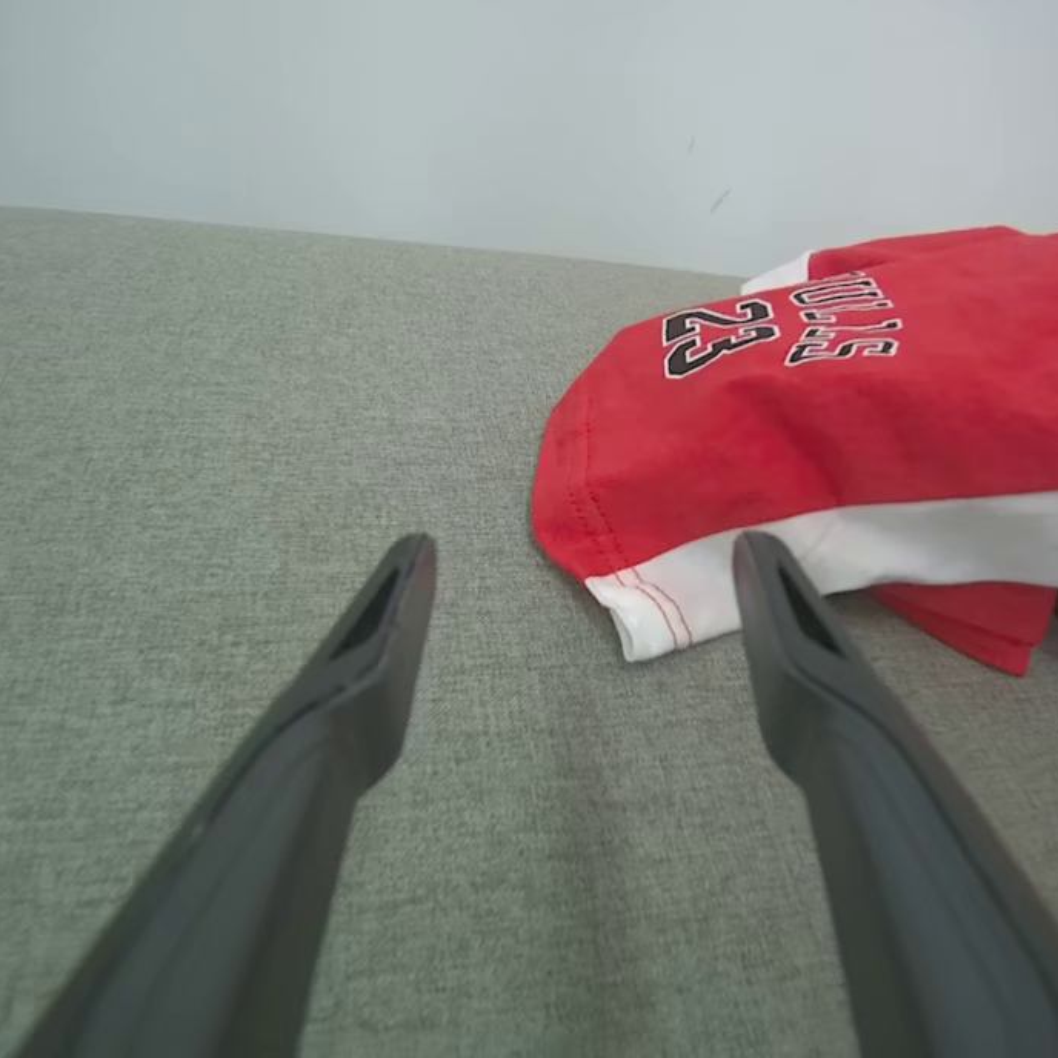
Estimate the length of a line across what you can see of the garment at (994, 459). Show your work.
Physical size ≈ 12.0 cm
Opposite edges: (967, 652), (1027, 235)
Apparent size = sqrt((1027 - 967)^2 + (652 - 235)^2) = 421 px
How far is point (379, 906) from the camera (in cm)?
12.8
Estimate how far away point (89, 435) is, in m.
0.194
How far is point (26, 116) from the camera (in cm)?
43.1
